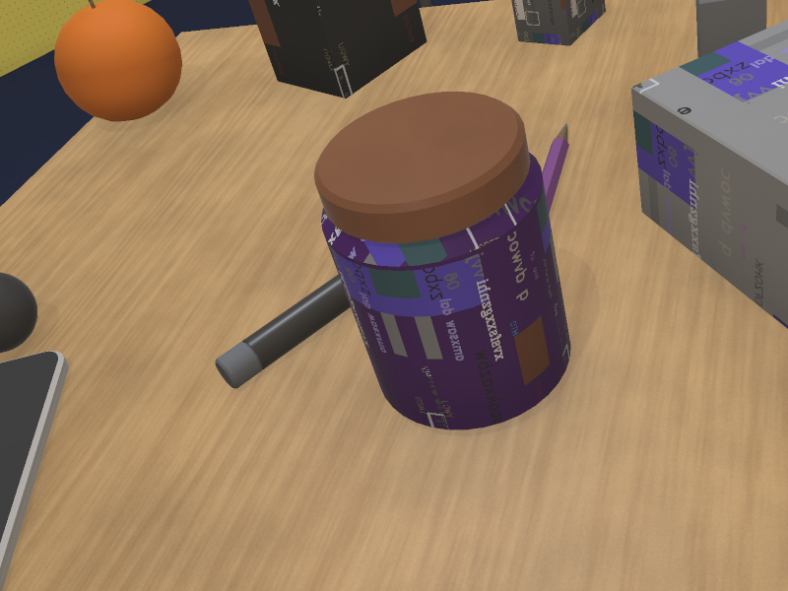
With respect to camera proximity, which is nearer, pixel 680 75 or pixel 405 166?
pixel 405 166

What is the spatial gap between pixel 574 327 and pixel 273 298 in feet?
0.473

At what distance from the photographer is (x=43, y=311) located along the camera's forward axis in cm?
45.9

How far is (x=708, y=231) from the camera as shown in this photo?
0.350 meters

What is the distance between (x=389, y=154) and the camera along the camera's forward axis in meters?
0.287

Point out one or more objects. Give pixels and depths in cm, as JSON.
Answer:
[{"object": "jar", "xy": [447, 257], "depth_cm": 27.1}]

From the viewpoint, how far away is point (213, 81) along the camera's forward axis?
0.632 metres

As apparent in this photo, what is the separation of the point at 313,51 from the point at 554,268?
30.2cm

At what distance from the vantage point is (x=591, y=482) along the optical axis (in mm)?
297

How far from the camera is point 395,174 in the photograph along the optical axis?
277 millimetres

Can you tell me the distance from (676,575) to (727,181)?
14.2 centimetres

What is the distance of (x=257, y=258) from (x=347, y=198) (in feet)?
0.600

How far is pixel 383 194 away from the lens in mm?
270

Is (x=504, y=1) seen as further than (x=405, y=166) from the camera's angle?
Yes

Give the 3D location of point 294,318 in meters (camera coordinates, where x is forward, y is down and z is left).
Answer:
(0.380, 0.010, 0.043)

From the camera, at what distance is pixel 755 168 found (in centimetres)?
30.2

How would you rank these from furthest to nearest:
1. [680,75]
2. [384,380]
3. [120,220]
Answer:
[120,220]
[680,75]
[384,380]

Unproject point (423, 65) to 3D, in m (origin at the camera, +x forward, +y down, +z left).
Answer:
(0.568, -0.147, -0.019)
